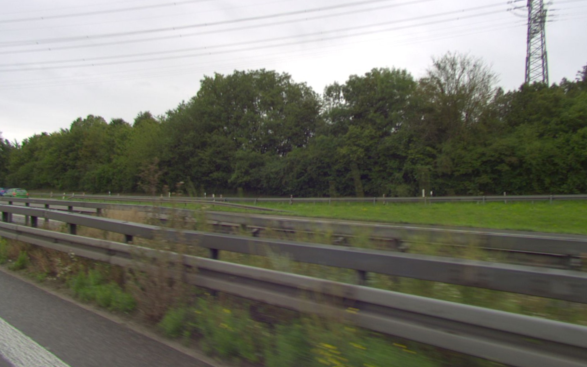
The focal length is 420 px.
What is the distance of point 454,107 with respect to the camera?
39750 millimetres

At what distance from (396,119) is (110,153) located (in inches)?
2059

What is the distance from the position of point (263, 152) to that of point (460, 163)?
2630 cm

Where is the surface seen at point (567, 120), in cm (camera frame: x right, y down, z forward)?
(2339, -528, 3626)

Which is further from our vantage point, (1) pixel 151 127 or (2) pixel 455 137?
(1) pixel 151 127

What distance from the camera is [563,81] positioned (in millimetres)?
41057

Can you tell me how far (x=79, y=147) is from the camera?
3063 inches

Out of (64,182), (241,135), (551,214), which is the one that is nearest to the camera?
(551,214)

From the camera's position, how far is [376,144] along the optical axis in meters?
44.8

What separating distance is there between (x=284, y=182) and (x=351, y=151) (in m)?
8.90

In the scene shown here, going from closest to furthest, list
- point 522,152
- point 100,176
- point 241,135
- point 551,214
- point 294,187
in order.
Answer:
point 551,214, point 522,152, point 294,187, point 241,135, point 100,176

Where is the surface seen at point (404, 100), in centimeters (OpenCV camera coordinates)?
(1218, -881, 4609)

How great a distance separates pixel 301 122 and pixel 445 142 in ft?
67.0

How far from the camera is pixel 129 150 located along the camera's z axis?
222 feet

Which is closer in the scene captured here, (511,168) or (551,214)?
(551,214)

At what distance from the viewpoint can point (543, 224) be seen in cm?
2275

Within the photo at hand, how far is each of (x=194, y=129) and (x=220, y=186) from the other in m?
13.7

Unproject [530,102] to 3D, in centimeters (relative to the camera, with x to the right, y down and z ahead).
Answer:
(2315, -766, 4143)

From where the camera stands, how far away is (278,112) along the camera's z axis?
188ft

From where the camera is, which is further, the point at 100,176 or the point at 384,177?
the point at 100,176

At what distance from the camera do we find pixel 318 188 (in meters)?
48.1

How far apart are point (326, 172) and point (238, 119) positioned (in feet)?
58.8

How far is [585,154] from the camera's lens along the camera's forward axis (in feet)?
112
